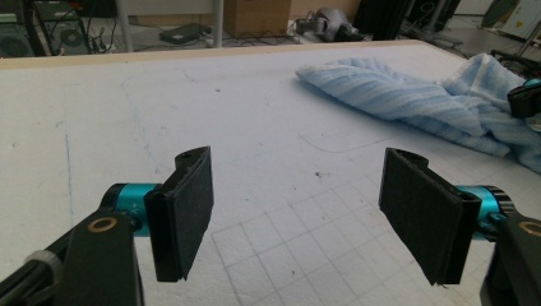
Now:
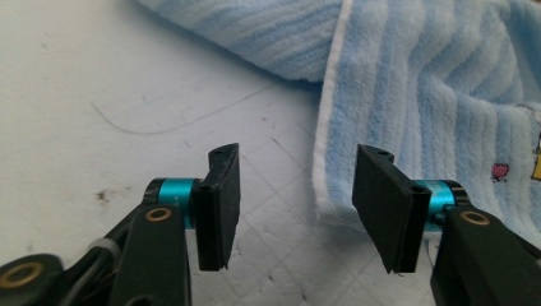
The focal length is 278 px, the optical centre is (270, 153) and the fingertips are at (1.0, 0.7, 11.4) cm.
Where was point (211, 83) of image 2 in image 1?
[356, 131]
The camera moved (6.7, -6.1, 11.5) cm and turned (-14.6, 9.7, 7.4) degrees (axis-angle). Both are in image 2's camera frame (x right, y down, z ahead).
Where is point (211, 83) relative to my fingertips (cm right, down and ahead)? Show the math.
Same point in image 1: (356, 131)
Lens distortion: small
Without the rotation = (356, 131) rotated by (14.6, -9.7, -7.4) degrees = (302, 50)
Disparity in x = 302 − 211 = 91 px
Pixels from centre = 302 − 270 = 32 px
Depth = (focal length × move right − pixels from centre × move ahead) ÷ disparity = (278 × 6.7 − 32 × 11.5) ÷ 91 = (1862.6 − 368) ÷ 91 = 1494.6 ÷ 91 = 16.4 cm
Right of the camera = (x − centre x) × depth ÷ focal length = (211 − 270) × 16.4 ÷ 278 = -3.5 cm
Down from the camera = (y − centre y) × depth ÷ focal length = (83 − 153) × 16.4 ÷ 278 = -4.1 cm
From the fingertips = (right, down, depth) − fingertips = (-3.5, -4.1, 16.4) − (1.0, 0.7, 11.4) = (-4.5, -4.8, 5.0) cm
Between the fingers? no
